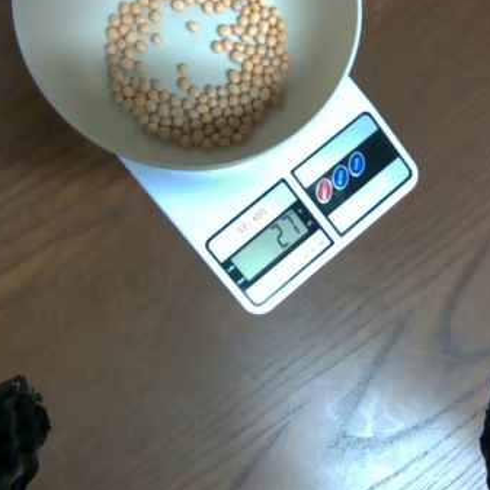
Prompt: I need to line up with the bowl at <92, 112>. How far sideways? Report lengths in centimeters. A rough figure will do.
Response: For the bowl at <92, 112>: 9 cm left.

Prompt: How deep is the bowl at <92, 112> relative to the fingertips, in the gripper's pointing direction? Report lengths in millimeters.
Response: Approx. 181 mm.

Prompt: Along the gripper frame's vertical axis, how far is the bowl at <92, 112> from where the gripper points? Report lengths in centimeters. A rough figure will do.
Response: You'd move 3 cm up.

